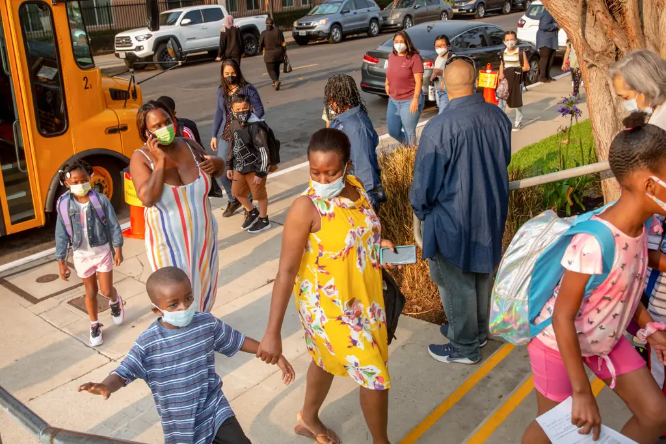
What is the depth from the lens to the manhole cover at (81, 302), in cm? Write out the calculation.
Opposite edges: (67, 303), (108, 301)
Physical span parallel to the image plane ≈ 37.1 cm
Apparent span = √((108 - 67)² + (303 - 301)²) = 41 px
Focal length ≈ 680 px
Depth = focal length · physical span / apparent span = 680 · 37.1 / 41 = 615.3 cm
